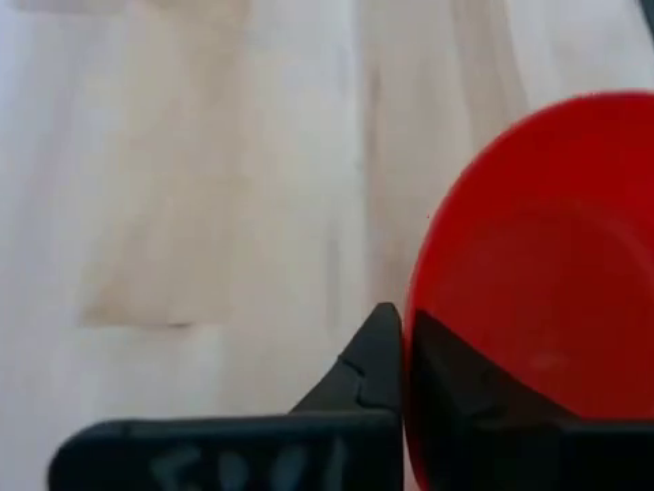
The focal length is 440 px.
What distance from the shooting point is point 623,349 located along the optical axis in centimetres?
13.1

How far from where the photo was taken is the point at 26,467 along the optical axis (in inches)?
4.93

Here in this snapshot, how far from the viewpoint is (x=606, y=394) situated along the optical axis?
0.13 m

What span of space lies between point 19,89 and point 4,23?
0.101 ft

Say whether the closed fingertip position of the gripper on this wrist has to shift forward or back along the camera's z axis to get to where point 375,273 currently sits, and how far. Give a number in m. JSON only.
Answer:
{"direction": "forward", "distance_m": 0.041}

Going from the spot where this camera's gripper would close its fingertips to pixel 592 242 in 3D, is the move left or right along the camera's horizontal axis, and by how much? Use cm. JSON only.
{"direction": "right", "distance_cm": 6.5}

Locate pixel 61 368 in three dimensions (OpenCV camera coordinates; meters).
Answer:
(-0.077, 0.036, 0.134)

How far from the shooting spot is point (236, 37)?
0.18 meters

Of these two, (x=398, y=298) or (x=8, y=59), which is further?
(x=8, y=59)

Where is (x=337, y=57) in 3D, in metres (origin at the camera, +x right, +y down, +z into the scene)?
(0.004, -0.076, 0.179)

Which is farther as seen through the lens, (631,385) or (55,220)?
(55,220)

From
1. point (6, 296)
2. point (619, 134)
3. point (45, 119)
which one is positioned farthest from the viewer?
point (45, 119)

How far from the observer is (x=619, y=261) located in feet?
0.44

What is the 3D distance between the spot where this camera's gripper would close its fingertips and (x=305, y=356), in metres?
0.04

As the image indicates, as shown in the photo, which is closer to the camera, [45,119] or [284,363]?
[284,363]

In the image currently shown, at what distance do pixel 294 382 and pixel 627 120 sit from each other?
122mm

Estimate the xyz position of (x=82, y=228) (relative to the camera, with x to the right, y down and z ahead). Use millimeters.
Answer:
(-78, -5, 149)

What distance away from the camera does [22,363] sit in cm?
13.4

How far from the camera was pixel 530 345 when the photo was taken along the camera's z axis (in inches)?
5.12

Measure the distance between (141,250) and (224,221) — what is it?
2.7cm

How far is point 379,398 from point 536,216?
9.5 cm

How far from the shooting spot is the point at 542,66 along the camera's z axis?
0.604 ft

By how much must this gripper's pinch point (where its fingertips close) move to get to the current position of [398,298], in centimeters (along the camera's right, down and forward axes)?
(0.4, -0.3, 3.8)

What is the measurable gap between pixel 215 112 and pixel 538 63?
0.452 feet

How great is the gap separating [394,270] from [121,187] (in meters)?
0.10

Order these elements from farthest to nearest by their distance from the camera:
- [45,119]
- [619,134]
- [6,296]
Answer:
1. [45,119]
2. [6,296]
3. [619,134]

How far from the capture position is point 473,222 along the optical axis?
0.13 meters
